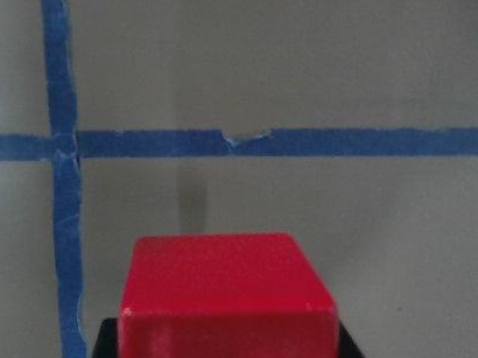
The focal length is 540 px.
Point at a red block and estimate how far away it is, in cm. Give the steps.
Location: (229, 325)
Edges: (119, 332), (337, 332)
Span in the image = 337 - 119 = 218 px
True span ≈ 4.8 cm
Depth = focal length × true span / span in the image = 540 × 4.8 / 218 = 11.9 cm
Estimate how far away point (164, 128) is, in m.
0.177
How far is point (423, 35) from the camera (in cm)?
16.4
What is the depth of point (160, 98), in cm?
17.4
